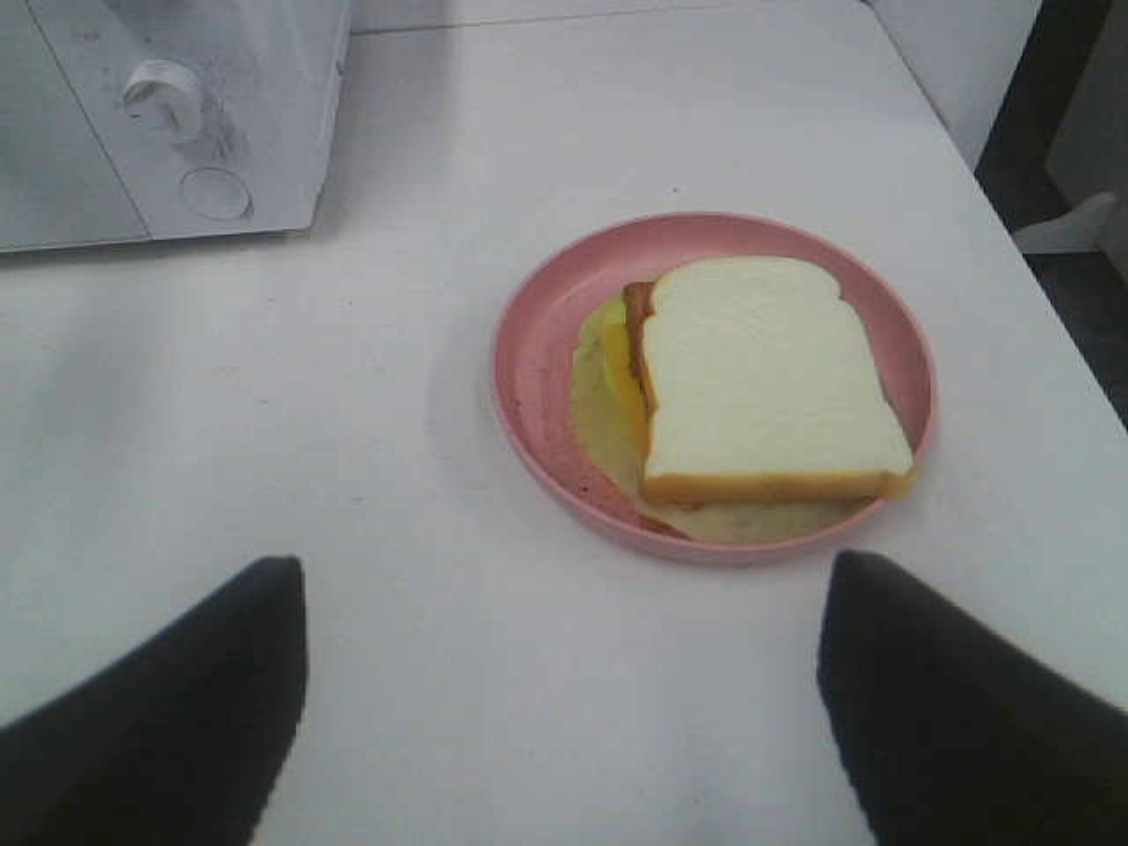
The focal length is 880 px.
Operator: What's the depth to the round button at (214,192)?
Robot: ~48.8 centimetres.
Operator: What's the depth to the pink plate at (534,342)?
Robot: ~46.0 centimetres.
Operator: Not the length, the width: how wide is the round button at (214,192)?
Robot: ~3.5 centimetres.
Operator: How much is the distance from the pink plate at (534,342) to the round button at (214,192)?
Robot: ~19.8 centimetres.
